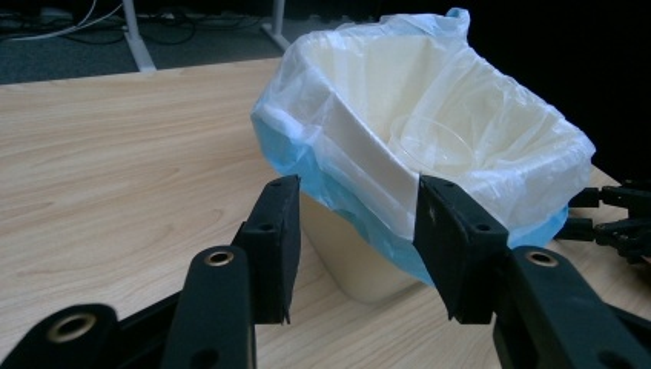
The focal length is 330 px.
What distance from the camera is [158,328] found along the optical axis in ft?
0.207

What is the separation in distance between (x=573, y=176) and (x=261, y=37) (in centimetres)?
203.6

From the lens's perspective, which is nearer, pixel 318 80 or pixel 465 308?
pixel 465 308

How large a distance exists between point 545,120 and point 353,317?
0.663 feet

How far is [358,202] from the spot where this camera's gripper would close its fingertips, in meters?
0.073

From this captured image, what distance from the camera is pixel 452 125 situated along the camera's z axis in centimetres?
30.2

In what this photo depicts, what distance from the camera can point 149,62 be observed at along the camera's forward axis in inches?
58.83

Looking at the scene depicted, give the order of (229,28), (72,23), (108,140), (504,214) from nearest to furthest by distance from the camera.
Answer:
(504,214)
(108,140)
(72,23)
(229,28)

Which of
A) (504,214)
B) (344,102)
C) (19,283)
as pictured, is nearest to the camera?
(504,214)

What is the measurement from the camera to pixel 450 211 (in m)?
0.082

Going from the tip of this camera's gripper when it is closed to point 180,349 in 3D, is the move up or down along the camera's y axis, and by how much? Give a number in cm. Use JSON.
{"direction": "down", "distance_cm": 1.7}

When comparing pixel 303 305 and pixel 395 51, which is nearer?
pixel 303 305

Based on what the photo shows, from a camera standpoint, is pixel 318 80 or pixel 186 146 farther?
pixel 186 146

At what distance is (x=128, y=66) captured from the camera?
1.493 m

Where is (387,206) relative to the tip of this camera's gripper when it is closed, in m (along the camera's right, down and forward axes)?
(0.022, 0.004, 0.056)

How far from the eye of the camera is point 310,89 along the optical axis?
19.9 centimetres

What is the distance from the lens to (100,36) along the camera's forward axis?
1613 mm

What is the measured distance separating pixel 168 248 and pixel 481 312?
0.244m

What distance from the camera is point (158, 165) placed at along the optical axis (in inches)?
12.34

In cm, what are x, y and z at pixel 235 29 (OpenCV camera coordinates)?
(-53.5, -91.8, 196.8)

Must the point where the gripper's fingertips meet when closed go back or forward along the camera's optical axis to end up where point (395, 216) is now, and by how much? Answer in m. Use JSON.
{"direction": "forward", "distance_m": 0.053}

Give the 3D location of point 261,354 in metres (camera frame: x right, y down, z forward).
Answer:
(-0.043, 0.115, 0.225)

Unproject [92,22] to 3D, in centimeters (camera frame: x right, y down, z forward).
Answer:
(-115.4, -80.5, 163.7)

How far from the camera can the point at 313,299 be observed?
26.0 cm

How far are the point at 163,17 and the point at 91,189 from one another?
6.538 feet

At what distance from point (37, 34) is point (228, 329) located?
2.073 metres

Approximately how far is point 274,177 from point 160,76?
20.9cm
